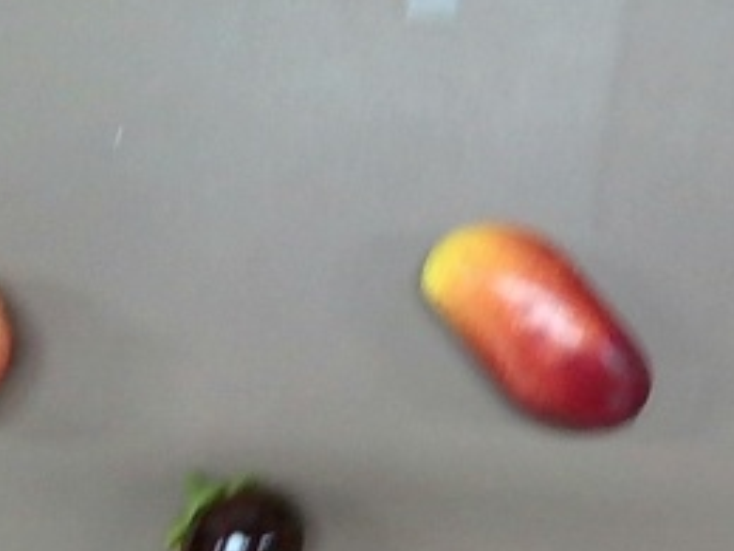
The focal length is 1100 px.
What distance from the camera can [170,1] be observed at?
0.544 meters

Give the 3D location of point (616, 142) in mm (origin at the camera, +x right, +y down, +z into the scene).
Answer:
(122, -64, 534)

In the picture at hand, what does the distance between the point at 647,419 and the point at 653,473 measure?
0.028m

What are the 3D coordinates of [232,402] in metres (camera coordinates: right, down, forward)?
(-0.066, 0.064, 0.554)

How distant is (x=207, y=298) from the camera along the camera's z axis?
1.808 feet

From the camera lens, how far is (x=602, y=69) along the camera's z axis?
0.533 m

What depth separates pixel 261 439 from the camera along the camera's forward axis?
554 millimetres

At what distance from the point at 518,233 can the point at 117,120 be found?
7.89 inches

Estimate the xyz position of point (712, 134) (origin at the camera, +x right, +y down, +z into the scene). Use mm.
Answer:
(169, -69, 531)

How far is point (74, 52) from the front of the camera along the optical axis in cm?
54.8

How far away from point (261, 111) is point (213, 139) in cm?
2.7

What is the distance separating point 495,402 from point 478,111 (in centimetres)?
14.3

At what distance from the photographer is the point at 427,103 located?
539 millimetres

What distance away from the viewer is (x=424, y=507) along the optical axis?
0.550 m

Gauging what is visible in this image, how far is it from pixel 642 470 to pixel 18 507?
318 millimetres

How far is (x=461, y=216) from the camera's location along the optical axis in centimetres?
54.1

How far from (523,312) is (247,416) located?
0.155 metres

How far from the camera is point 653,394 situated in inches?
21.25
